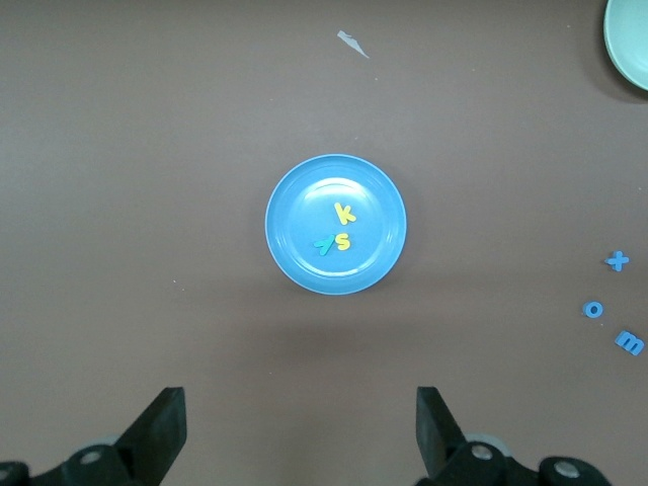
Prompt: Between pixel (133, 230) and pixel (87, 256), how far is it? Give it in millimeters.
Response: The direct distance between pixel (87, 256) and pixel (133, 230) works out to 83 mm.

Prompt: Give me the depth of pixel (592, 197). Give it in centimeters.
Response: The z-distance from the camera to pixel (592, 197) is 56.2 cm.

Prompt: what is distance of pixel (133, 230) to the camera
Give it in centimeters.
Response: The range from the camera to pixel (133, 230) is 58.1 cm.

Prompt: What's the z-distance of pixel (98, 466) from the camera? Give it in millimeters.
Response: Pixel (98, 466) has a depth from the camera of 100 mm.

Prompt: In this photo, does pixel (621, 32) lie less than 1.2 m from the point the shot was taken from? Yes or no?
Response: Yes.

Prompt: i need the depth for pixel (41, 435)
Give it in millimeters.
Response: Along the camera's viewing axis, pixel (41, 435) is 622 mm out.

